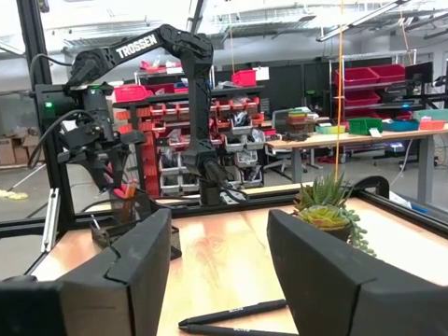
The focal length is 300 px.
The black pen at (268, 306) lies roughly 13 inches from the fingertips.
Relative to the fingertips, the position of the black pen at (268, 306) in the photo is lower.
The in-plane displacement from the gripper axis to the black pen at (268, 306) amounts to 3 inches to the right and 9 inches down.
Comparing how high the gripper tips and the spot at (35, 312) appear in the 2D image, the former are higher.
